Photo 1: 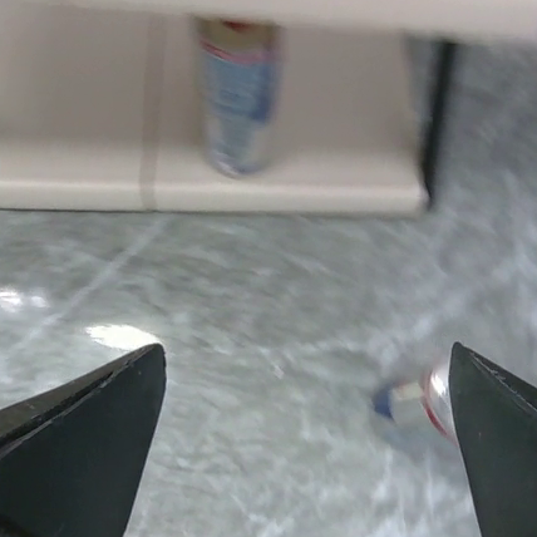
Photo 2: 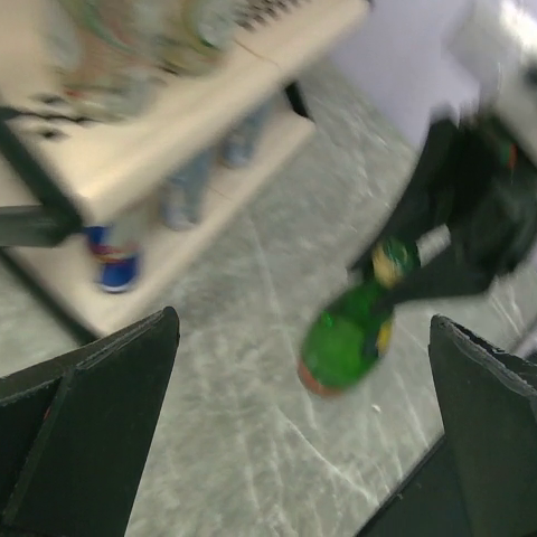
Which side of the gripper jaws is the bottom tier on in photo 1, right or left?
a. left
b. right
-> a.
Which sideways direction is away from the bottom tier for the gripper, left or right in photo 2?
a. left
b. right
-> b.
